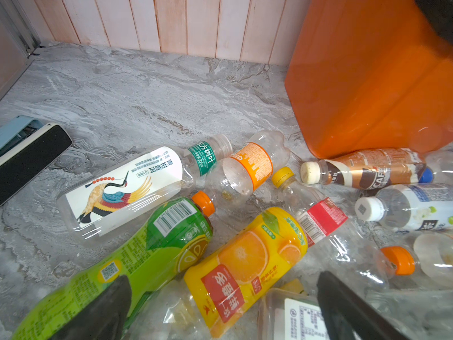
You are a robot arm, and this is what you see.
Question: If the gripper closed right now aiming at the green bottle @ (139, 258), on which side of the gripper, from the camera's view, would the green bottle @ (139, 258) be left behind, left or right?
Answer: left

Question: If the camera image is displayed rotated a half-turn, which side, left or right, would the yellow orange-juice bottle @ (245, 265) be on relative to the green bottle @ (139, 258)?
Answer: left

